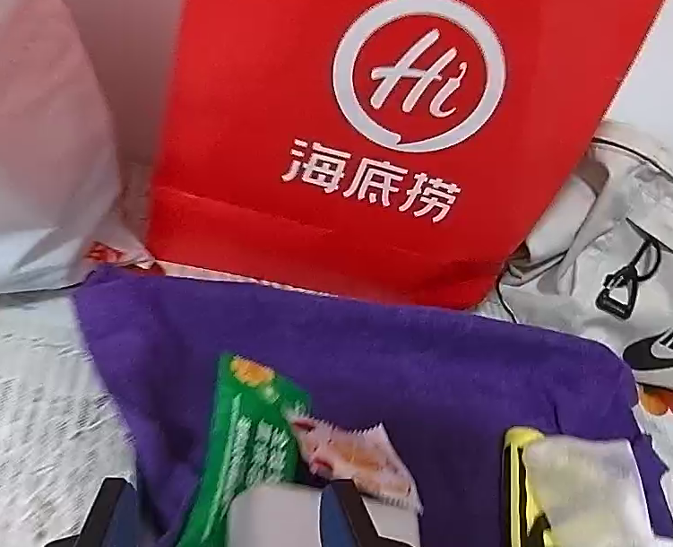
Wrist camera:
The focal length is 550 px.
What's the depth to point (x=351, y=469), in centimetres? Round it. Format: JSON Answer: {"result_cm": 23}
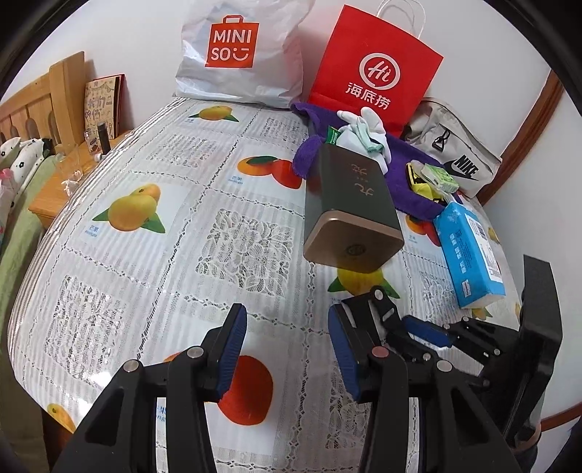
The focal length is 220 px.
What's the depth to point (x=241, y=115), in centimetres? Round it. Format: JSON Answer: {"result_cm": 33}
